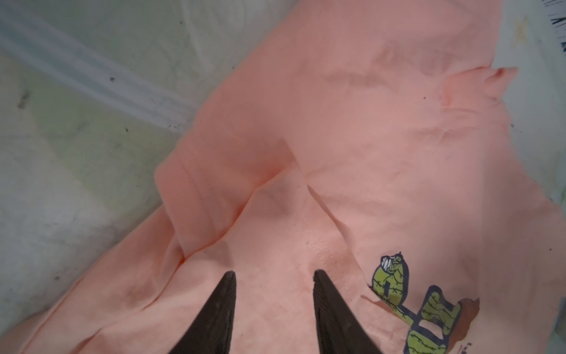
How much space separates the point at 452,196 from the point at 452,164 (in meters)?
0.030

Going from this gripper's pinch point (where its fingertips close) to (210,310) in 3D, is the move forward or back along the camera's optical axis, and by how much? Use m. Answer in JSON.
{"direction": "back", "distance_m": 0.026}

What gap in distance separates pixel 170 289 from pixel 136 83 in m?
0.099

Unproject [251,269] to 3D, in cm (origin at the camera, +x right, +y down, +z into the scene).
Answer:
(-1.6, 5.7, 12.4)

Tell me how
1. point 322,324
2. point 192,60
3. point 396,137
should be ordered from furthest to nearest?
point 396,137 > point 192,60 > point 322,324

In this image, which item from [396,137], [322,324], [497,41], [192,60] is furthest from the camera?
[497,41]

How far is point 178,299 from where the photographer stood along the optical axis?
107mm

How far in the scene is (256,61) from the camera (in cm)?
11.6

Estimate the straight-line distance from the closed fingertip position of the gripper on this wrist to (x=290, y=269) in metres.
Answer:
0.044

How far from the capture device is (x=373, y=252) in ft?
0.540

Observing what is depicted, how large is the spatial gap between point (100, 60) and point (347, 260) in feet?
0.601

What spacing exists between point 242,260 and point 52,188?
9.8 cm

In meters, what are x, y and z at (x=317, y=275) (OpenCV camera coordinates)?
(0.019, 0.044, 0.091)

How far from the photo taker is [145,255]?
9.9 centimetres

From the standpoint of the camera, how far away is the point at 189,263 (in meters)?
0.104

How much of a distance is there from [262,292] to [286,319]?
30 mm

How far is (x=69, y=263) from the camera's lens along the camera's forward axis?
0.097 metres

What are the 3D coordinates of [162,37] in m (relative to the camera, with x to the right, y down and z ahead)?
(-0.057, -0.063, 0.100)

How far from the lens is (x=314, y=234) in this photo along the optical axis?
0.137 meters

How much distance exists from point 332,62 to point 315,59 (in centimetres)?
1.3

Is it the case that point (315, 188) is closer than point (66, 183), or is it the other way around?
point (66, 183)

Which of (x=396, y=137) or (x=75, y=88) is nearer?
(x=75, y=88)

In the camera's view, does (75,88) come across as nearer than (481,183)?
Yes

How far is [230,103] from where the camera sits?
0.372 ft

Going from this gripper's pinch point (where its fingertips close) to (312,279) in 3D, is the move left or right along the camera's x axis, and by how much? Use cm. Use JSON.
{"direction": "right", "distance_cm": 2.7}

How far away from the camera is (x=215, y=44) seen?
10.8 cm

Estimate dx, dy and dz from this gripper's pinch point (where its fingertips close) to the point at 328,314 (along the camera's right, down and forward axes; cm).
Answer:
(2.0, 0.0, -2.0)
